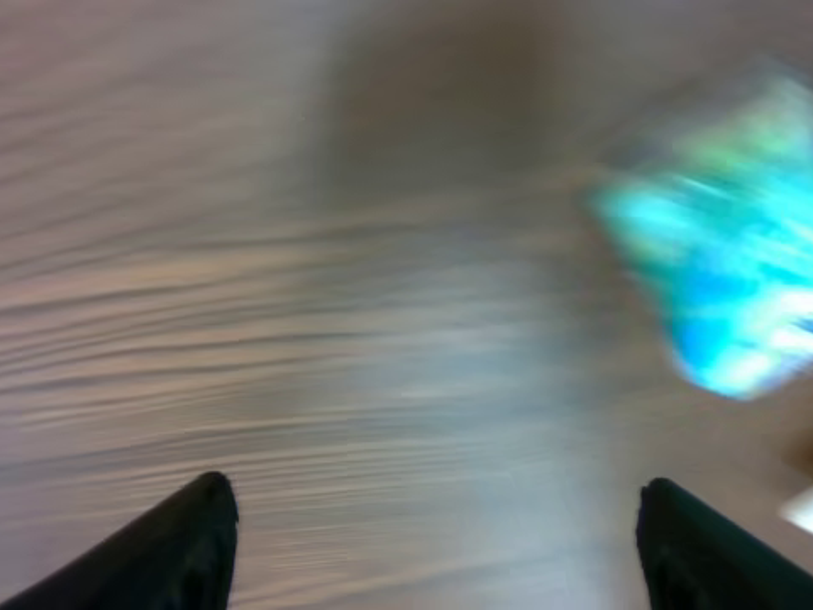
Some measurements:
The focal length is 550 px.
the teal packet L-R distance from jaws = Right by 3 inches
